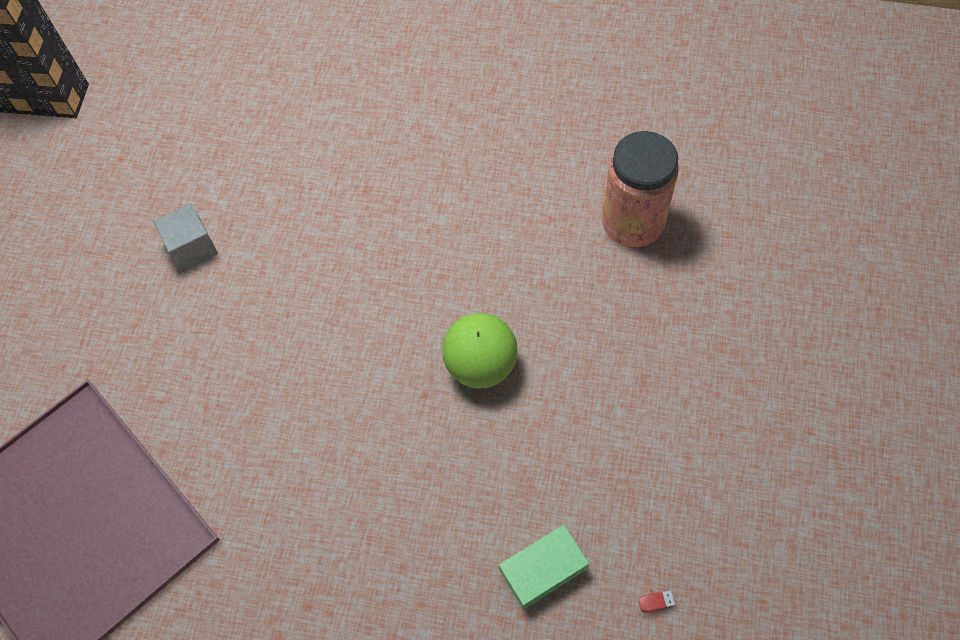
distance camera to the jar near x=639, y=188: 1031mm
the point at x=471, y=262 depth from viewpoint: 1139mm
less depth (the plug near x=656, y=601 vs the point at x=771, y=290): the plug near x=656, y=601
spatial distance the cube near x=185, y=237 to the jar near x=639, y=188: 503mm
